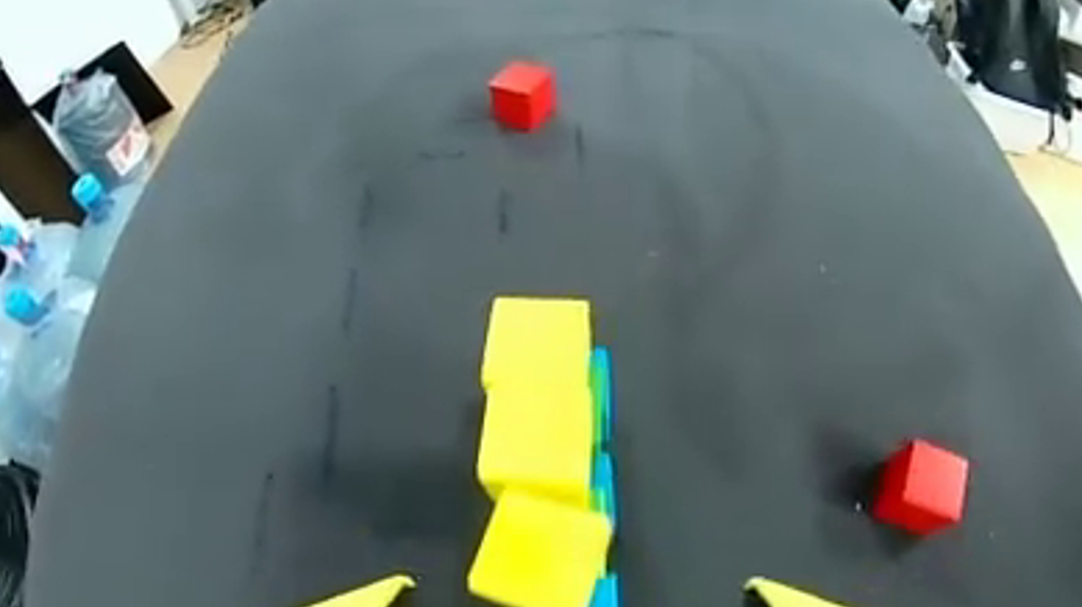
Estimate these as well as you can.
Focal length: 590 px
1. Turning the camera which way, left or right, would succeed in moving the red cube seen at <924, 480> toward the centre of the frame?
right
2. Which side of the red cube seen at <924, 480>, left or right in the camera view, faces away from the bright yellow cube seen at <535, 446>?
right
